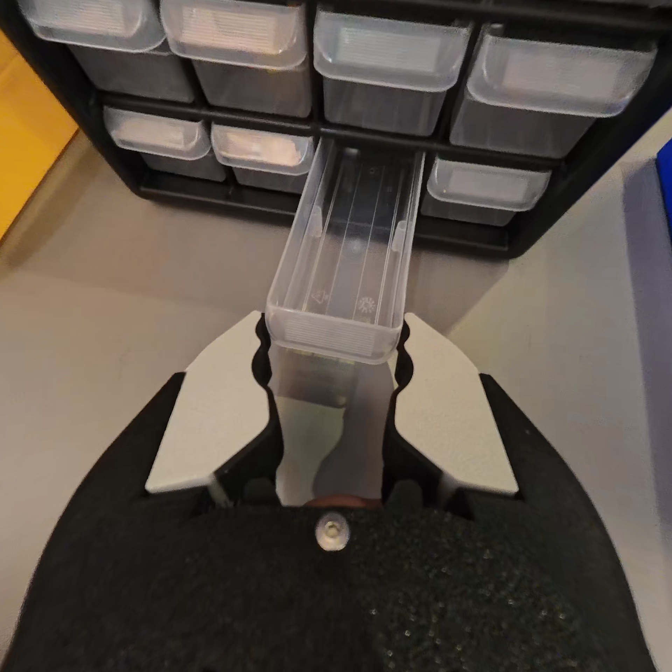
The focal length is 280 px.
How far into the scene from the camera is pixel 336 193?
0.534 ft

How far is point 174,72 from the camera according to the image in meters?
0.130

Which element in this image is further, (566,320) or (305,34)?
(566,320)

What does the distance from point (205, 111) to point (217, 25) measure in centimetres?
4.2

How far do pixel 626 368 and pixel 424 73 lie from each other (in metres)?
0.188

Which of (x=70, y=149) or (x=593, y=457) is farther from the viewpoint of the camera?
(x=70, y=149)

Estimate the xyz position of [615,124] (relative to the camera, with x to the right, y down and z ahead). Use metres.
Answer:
(0.107, -0.081, 0.107)

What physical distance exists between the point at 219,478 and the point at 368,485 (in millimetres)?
102

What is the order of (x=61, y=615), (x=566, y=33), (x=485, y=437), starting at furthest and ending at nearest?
(x=566, y=33)
(x=485, y=437)
(x=61, y=615)

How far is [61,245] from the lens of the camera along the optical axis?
0.634ft

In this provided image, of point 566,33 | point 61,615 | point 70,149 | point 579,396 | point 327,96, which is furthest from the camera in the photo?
point 70,149

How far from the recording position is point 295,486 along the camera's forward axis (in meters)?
0.142

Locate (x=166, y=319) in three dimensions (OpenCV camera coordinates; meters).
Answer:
(-0.105, -0.010, 0.174)

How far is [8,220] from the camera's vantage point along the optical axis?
192mm

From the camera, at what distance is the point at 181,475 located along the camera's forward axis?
0.202 ft

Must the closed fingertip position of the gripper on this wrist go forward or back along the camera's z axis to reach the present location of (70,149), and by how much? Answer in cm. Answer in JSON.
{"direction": "forward", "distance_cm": 8.2}

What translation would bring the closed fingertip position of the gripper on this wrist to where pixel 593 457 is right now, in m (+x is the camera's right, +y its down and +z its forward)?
(0.135, 0.073, 0.004)

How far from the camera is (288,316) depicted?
11.4 cm

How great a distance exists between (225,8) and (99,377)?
0.598ft

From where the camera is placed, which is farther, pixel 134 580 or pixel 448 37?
pixel 448 37

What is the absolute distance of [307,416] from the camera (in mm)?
155

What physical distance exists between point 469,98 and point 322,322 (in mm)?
111

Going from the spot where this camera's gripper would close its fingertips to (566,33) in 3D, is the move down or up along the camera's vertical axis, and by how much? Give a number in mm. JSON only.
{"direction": "up", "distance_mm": 92}

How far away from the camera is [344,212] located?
0.167 metres

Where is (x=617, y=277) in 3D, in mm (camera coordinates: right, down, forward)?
(186, -39, 186)

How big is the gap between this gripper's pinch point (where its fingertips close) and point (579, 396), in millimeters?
145

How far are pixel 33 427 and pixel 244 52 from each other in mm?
208
